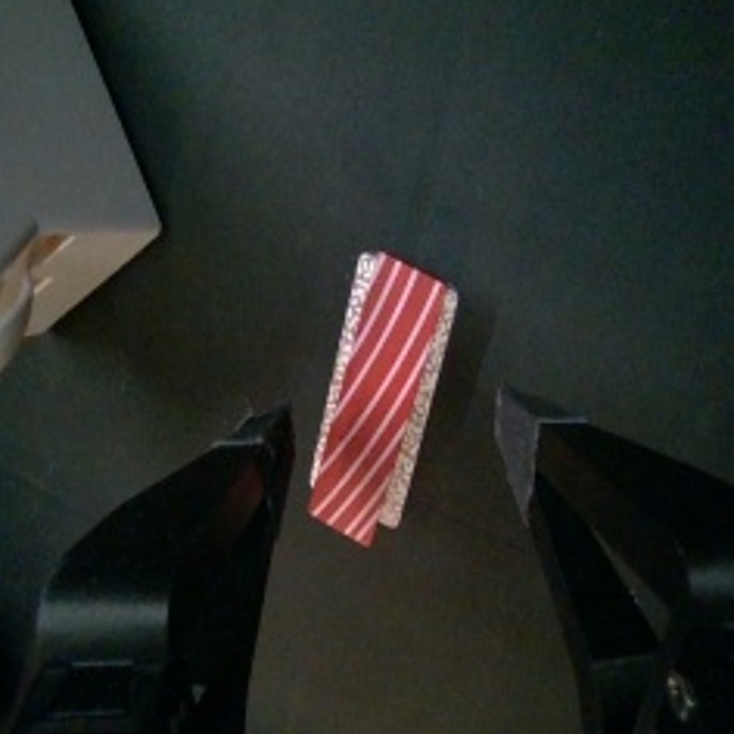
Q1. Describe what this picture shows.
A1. A small striped item with a speckled layer beneath it lies on a dark surface between two black gripper fingers, with part of a pale box-like object at the upper left.

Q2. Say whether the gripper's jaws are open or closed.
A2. The gripper's jaws are open.

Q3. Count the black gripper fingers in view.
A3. There are two black gripper fingers.

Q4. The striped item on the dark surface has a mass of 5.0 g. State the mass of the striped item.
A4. 5.0 g

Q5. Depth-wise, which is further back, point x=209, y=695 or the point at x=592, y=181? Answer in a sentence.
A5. I think the point at x=592, y=181.

